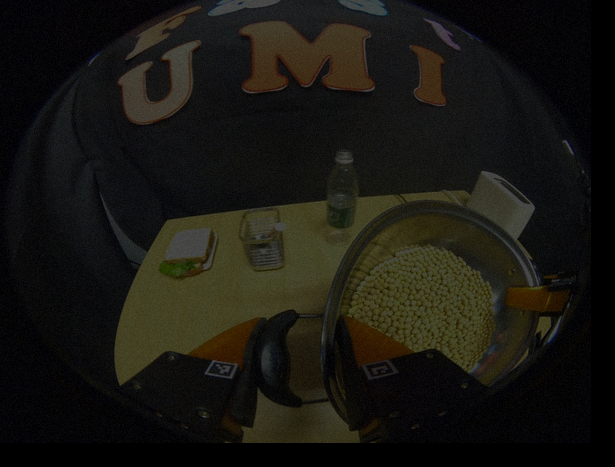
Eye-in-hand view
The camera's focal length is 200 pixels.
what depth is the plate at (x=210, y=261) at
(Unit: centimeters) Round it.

40 cm.

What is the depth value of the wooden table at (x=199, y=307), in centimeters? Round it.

31 cm.

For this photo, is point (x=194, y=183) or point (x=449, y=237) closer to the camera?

Point (x=449, y=237).

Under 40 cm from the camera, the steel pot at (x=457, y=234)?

Yes.

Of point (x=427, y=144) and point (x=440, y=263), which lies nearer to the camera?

Point (x=440, y=263).

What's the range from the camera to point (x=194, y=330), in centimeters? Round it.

27 cm.

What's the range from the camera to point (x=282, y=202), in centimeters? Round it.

68 cm.

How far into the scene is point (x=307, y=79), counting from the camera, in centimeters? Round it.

38 cm.

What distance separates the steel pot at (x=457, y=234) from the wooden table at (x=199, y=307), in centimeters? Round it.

44 cm.

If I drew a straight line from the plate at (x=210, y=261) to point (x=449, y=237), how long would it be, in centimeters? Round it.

44 cm.

